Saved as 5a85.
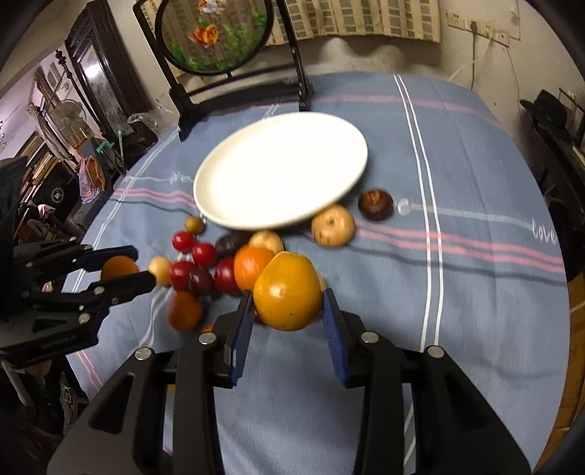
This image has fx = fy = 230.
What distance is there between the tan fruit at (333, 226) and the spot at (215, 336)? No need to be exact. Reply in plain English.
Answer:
The distance is about 17 centimeters.
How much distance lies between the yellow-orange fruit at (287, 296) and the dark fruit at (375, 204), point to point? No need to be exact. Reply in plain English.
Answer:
17 centimeters or so.
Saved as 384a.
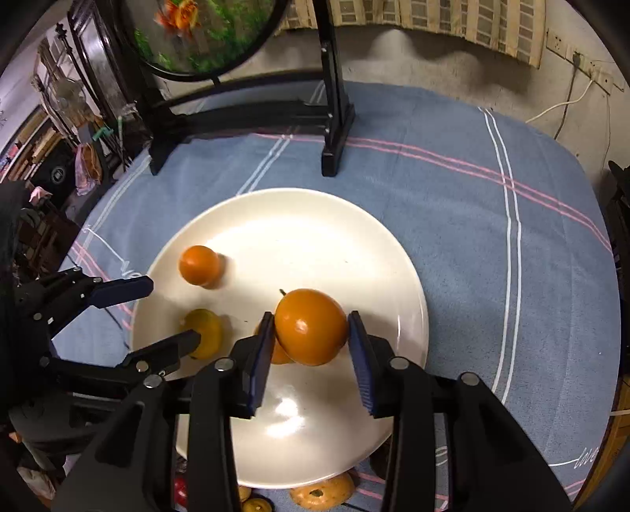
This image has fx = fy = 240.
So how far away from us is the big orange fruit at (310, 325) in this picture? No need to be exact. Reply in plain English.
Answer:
10 centimeters.
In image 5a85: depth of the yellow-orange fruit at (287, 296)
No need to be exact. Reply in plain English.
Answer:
Maybe 11 centimeters.
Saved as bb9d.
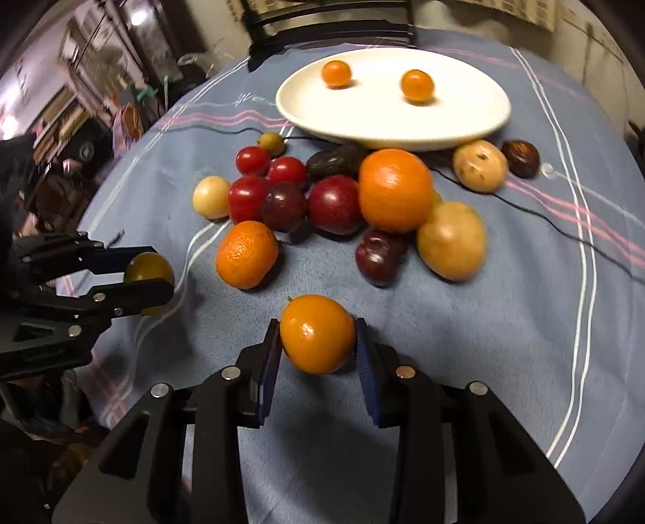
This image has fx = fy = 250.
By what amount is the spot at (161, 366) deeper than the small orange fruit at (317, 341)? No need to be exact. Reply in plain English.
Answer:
by 5 centimeters
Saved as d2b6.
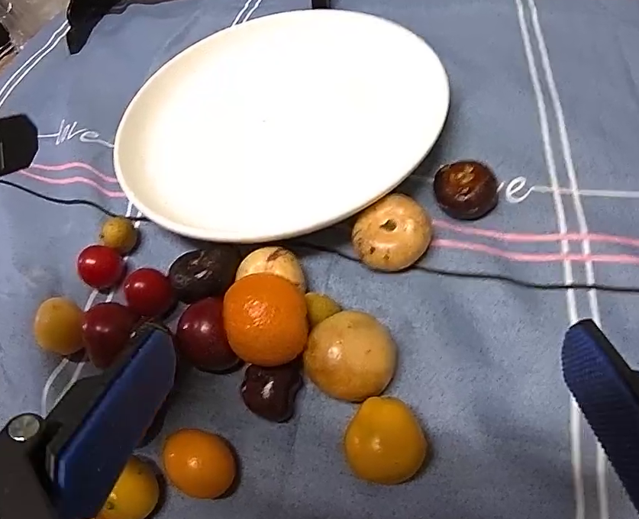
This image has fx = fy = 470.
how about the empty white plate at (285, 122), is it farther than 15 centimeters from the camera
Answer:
Yes
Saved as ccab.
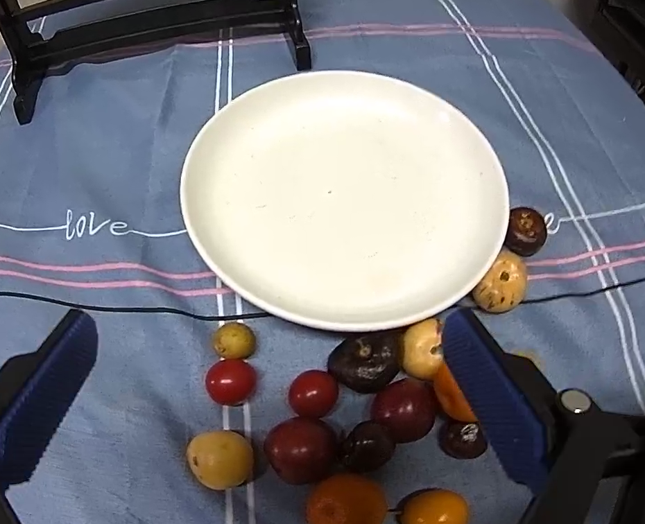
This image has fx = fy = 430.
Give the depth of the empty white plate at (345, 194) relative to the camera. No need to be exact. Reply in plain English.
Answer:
The depth is 34 centimeters.
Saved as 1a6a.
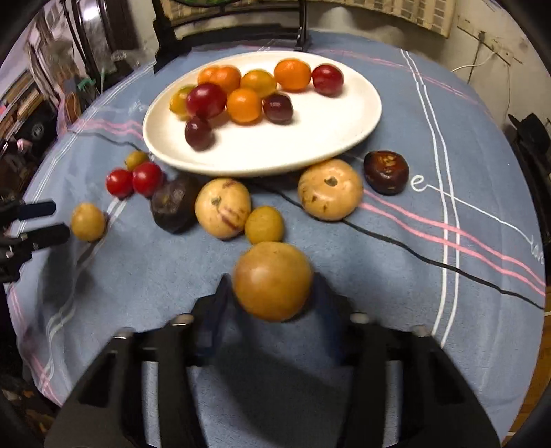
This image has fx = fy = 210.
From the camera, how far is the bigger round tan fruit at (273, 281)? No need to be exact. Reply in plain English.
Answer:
It's roughly 10 centimeters from the lens.
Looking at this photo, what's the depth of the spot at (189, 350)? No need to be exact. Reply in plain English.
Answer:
That's 6 centimeters.
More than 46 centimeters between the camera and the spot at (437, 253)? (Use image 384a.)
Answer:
No
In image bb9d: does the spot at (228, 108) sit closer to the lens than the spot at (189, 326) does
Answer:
No
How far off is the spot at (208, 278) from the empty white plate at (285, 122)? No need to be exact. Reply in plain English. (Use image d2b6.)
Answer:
That's roughly 15 centimeters.
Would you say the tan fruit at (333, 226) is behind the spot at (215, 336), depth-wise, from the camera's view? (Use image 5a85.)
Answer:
Yes
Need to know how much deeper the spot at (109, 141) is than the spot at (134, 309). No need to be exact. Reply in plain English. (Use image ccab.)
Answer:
About 8 centimeters further away.
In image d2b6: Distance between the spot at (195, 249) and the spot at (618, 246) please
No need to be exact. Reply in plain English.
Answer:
Close to 27 centimeters.
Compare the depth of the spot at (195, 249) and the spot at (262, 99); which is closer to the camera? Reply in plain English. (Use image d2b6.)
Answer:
The nearer one is the spot at (195, 249).
